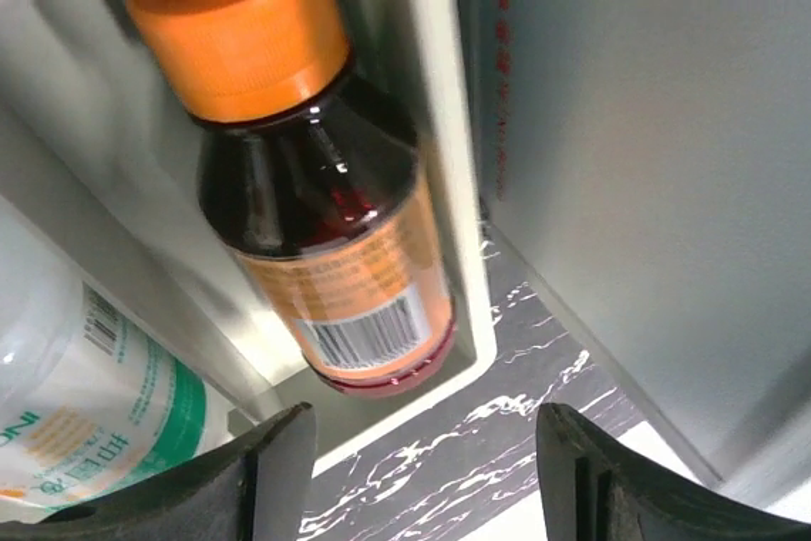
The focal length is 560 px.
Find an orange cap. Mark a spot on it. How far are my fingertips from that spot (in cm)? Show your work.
Where the fingertips would meet: pixel (425, 410), depth ≈ 14.9 cm
Orange cap: pixel (242, 60), depth ≈ 7.8 cm
Forward = object depth - fingertip depth = 7.8 - 14.9 = -7.1 cm
Right of the fingertips ≈ -2.2 cm
Down from the fingertips ≈ -5.7 cm
Distance = √(forward² + right² + down²) = √((-7.1)² + (-2.2)² + (-5.7)²) = 9.4 cm
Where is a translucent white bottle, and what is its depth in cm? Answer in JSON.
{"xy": [103, 412], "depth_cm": 10.2}
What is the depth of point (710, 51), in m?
0.075
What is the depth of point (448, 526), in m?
0.462
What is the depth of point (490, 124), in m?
0.142
